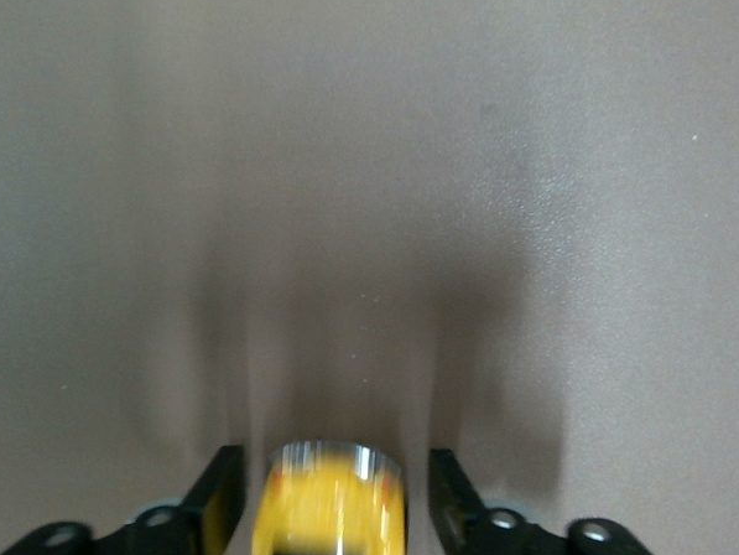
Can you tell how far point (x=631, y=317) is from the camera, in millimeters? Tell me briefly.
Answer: The camera is separated from point (x=631, y=317) by 133 millimeters.
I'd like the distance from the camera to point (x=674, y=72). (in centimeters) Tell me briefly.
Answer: Relative to the camera, point (x=674, y=72) sits at a depth of 12.6 centimeters.
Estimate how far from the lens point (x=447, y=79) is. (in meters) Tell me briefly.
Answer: Along the camera's viewing axis, point (x=447, y=79) is 0.135 meters out.
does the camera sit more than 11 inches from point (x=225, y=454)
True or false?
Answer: false
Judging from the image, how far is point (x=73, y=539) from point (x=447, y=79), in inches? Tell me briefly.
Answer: The direct distance between point (x=73, y=539) and point (x=447, y=79) works out to 5.7 inches.
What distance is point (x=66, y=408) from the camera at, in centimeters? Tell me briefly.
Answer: The distance between the lens and point (x=66, y=408) is 16.3 centimeters.
